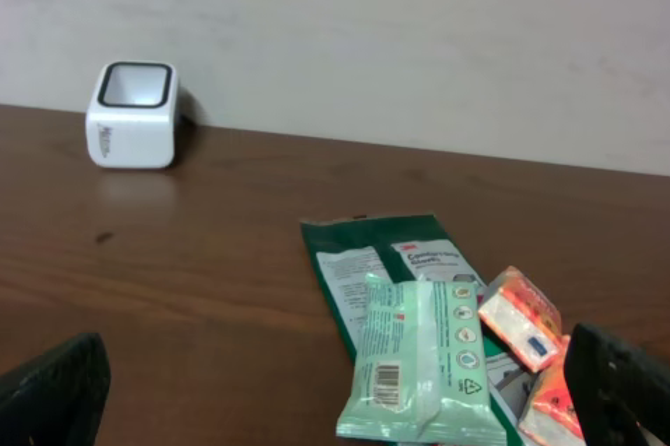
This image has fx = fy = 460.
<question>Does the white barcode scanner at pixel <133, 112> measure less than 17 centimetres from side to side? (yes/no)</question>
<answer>Yes.</answer>
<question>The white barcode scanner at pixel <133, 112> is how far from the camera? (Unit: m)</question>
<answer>0.472 metres.</answer>
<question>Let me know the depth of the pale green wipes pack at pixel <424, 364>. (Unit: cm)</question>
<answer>25.8 centimetres.</answer>
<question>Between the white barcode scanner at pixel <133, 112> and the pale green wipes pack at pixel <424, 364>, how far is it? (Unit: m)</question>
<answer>0.383 metres.</answer>
